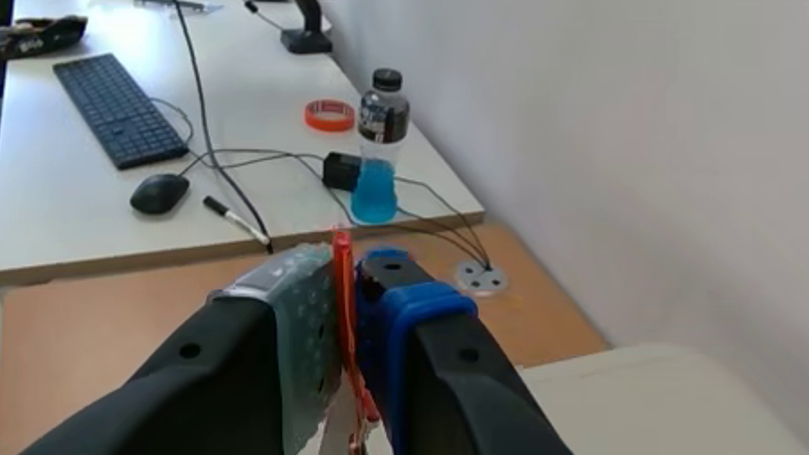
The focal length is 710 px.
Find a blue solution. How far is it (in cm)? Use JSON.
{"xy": [374, 196], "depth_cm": 104.9}
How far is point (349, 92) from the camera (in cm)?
140.4
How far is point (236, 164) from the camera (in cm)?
113.3
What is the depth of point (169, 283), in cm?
90.5
